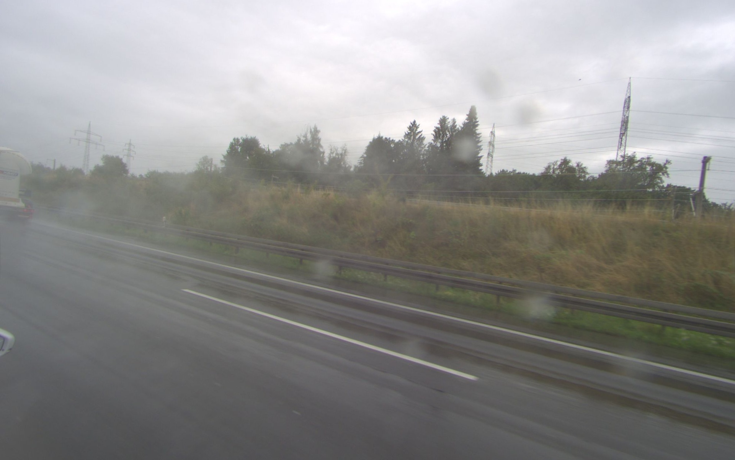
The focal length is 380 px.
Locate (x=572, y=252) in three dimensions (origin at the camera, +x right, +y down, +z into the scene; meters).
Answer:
(7.73, 0.44, 14.36)

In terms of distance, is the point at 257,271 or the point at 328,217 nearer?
the point at 257,271

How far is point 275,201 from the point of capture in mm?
24175

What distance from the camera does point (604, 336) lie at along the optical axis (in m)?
9.55

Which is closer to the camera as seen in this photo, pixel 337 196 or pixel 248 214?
pixel 337 196

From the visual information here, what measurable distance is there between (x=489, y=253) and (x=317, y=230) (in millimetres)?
9546

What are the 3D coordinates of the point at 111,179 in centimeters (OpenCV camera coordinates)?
(-2606, -589, 3830)

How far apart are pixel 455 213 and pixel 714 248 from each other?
394 inches

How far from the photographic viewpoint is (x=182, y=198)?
1083 inches

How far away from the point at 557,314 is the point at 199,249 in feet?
50.6

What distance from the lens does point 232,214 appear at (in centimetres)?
2581

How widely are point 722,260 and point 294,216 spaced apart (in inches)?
760

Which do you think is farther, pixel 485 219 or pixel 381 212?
pixel 381 212

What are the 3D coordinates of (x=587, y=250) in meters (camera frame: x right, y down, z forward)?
(8.63, 0.38, 14.95)

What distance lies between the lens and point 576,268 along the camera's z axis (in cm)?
1404

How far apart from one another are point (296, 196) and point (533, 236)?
53.2 ft

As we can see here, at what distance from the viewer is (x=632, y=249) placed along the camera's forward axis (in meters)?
14.2

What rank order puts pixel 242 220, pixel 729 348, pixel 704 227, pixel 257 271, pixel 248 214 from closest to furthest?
1. pixel 729 348
2. pixel 257 271
3. pixel 704 227
4. pixel 242 220
5. pixel 248 214

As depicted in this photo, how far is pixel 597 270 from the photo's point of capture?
45.0 ft

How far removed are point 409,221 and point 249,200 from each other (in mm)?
13221

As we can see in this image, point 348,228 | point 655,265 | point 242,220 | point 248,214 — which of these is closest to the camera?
point 655,265

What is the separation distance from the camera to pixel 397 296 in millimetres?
12516

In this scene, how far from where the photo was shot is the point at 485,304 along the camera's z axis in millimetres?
11190
